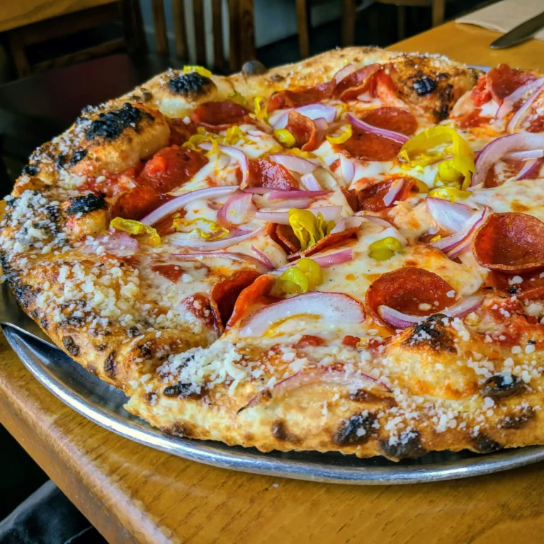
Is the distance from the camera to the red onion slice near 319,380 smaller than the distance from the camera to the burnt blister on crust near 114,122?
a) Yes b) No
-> a) Yes
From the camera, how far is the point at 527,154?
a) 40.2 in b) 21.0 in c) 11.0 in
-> b) 21.0 in
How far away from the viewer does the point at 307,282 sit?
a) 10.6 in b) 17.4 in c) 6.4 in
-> b) 17.4 in
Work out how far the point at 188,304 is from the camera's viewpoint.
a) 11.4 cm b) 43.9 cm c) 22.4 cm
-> b) 43.9 cm
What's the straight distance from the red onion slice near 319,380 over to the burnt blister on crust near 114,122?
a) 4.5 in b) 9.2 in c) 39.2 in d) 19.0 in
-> b) 9.2 in
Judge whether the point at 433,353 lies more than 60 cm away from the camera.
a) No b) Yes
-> a) No
